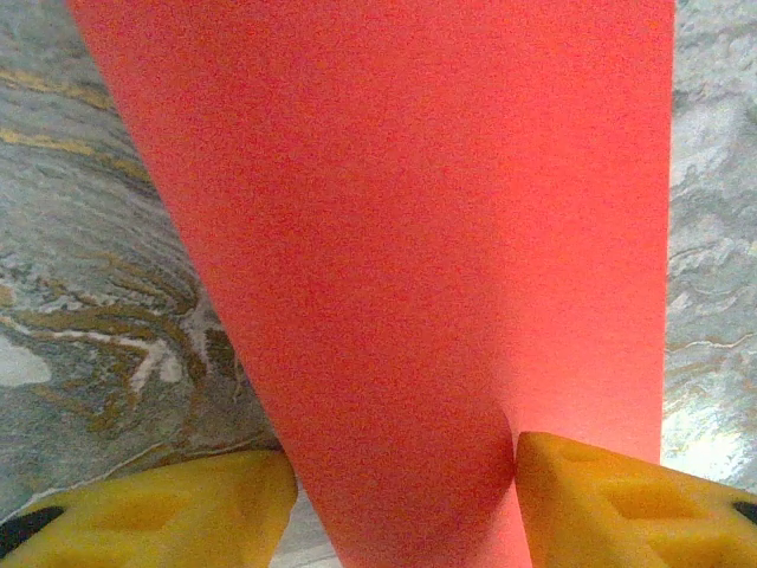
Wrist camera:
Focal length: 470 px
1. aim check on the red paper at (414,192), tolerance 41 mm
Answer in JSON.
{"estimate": false}
